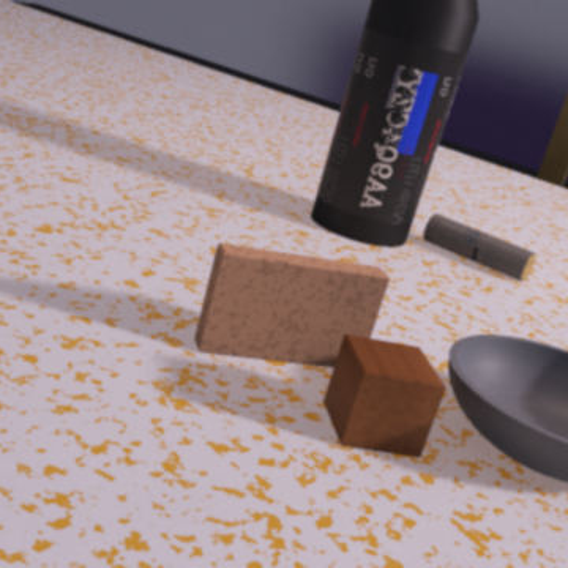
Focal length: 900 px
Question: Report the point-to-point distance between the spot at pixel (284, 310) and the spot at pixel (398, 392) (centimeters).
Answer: 6.2 cm

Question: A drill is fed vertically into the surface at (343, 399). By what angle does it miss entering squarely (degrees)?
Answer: 90 deg

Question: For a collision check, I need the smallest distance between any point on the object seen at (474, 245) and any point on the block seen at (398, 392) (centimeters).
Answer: 22.4 cm

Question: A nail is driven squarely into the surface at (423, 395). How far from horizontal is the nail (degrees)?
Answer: 0 deg

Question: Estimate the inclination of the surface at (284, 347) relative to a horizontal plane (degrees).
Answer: 90 deg

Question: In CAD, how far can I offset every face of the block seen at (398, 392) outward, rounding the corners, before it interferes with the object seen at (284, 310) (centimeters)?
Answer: 2.9 cm

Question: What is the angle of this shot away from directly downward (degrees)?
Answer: 70 deg

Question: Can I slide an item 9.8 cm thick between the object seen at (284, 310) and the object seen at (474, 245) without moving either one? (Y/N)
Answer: Y

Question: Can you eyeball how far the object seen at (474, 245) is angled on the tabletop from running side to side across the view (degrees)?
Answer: 34 deg

